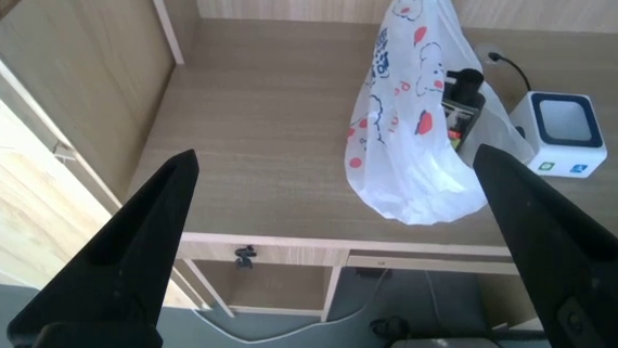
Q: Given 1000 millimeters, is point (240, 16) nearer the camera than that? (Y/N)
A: Y
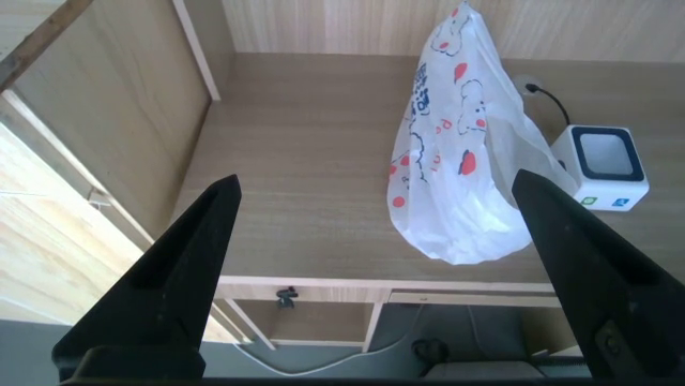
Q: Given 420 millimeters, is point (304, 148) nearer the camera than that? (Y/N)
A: N
